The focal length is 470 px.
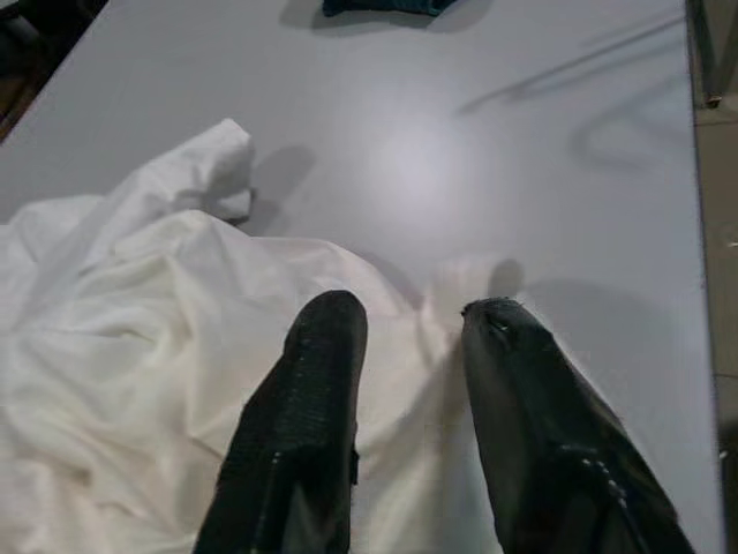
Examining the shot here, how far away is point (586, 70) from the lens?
9.83 inches

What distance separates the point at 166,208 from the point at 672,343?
0.258m

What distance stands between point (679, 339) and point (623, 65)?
0.509 feet

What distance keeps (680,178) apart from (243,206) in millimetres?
236

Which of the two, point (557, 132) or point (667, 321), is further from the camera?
point (557, 132)

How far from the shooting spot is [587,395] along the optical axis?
0.212ft

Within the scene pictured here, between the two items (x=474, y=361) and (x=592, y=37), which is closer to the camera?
(x=474, y=361)

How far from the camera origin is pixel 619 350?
17.7 cm

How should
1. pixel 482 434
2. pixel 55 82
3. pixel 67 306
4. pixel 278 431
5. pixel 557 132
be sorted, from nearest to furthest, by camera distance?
pixel 278 431 → pixel 482 434 → pixel 67 306 → pixel 557 132 → pixel 55 82

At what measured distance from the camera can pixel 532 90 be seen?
0.257 metres

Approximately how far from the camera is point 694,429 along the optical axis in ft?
0.514

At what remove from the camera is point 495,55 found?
0.281m

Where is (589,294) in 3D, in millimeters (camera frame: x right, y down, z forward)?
(91, 6, 191)

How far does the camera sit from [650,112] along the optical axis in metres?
0.224

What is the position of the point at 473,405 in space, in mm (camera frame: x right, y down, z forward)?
(20, 24, 90)

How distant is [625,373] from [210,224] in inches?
7.15

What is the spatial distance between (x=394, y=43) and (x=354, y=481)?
323 millimetres

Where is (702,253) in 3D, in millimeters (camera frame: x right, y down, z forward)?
(134, -11, 185)

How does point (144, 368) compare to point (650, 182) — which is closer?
point (144, 368)

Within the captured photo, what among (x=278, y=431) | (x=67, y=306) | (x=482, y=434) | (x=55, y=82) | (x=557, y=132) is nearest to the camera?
(x=278, y=431)

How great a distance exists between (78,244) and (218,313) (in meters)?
0.163

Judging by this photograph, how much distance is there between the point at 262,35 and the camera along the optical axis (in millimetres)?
408

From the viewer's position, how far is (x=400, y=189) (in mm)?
257
